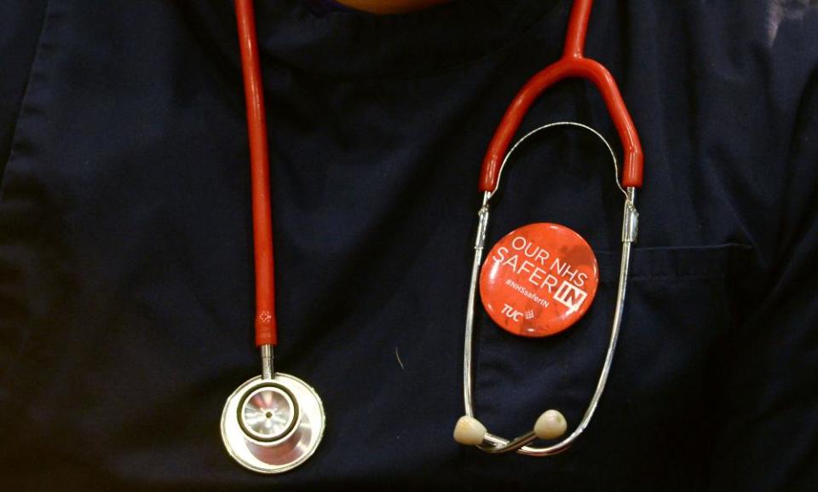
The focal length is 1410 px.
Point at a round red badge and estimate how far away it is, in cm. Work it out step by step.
Location: (538, 280)
Edge pixels: (486, 311), (590, 249)
Apparent size = sqrt((590 - 486)^2 + (311 - 249)^2) = 121 px
Actual size ≈ 5.5 cm
Depth = focal length * actual size / apparent size = 1410 * 5.5 / 121 = 64.1 cm
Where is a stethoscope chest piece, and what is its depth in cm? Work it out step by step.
Location: (273, 423)
Edge pixels: (224, 445), (320, 402)
Apparent size = sqrt((320 - 224)^2 + (445 - 402)^2) = 105 px
Actual size ≈ 4.7 cm
Depth = focal length * actual size / apparent size = 1410 * 4.7 / 105 = 63.1 cm
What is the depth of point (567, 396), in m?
0.63
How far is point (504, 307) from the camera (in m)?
0.63
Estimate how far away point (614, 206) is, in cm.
64.1
